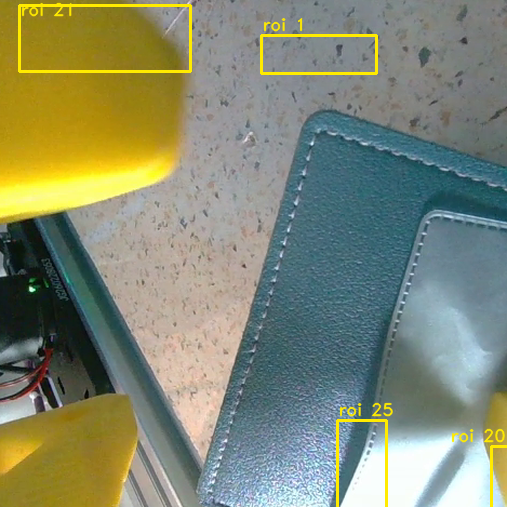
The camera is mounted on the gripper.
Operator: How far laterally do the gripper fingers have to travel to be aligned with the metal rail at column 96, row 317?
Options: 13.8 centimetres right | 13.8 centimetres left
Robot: 13.8 centimetres left
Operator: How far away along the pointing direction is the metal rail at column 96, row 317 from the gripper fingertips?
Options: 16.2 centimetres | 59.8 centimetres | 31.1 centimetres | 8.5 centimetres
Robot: 16.2 centimetres
